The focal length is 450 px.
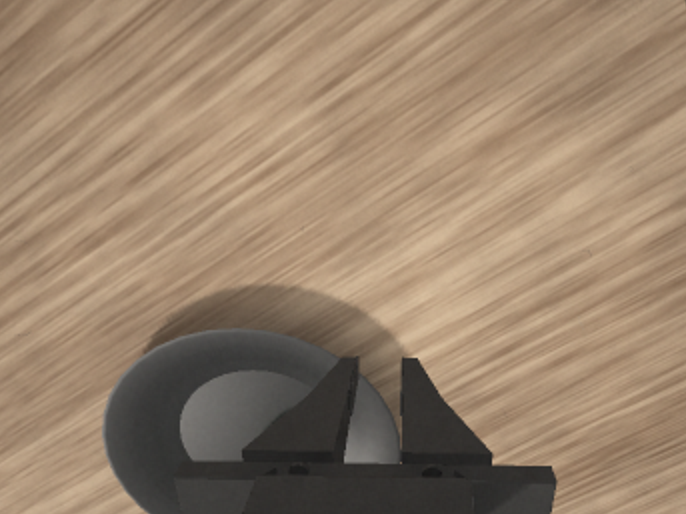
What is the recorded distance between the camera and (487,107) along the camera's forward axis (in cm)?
26.3

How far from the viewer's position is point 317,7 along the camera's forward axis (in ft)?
0.84

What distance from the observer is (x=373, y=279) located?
12.41 inches

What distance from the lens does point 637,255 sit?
0.934 ft

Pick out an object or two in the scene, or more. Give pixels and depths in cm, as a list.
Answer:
- plate (221,415): 37.0 cm

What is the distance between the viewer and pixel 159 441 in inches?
14.92

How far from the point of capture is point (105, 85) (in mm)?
289

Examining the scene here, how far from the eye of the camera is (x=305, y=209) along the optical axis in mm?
302

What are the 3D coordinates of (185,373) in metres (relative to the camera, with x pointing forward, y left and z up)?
(0.350, 0.110, -0.084)

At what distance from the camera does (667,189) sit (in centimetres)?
26.6

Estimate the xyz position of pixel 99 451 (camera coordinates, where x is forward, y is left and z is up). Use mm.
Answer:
(402, 192, -157)
